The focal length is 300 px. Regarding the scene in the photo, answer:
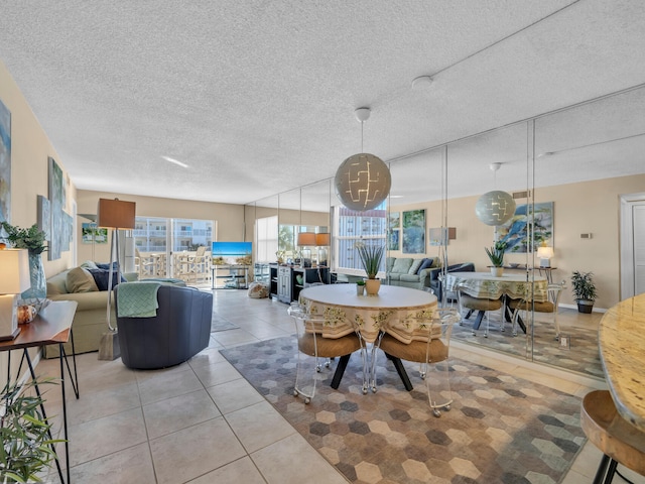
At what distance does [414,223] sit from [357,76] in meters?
5.59

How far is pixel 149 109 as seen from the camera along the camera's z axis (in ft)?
9.12

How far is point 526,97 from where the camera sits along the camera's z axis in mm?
2543

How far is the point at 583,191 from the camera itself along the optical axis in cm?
517

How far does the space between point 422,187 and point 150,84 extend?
4.88m

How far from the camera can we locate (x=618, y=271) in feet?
15.8

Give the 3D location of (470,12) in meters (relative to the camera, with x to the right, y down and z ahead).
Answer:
(0.80, -1.24, 1.60)

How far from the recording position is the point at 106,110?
9.20 feet

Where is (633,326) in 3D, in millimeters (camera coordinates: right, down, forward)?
(1265, 343, 1206)

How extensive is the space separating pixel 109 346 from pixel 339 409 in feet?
8.36

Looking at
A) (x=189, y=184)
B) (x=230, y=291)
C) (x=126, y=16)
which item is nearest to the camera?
(x=126, y=16)

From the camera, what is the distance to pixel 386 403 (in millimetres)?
2303

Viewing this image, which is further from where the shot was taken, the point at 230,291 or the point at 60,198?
the point at 230,291

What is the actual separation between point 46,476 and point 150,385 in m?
0.98

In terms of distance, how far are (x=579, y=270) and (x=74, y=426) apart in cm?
686

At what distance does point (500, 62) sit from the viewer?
2049mm

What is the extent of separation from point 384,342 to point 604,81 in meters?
2.65

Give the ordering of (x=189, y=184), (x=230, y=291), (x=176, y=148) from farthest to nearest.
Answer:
(x=230, y=291)
(x=189, y=184)
(x=176, y=148)

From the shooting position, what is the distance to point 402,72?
2.16 meters

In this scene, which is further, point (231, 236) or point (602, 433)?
point (231, 236)

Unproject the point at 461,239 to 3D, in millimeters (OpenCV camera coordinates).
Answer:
(2612, -47, 5586)

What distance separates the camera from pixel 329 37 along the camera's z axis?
1.81 m
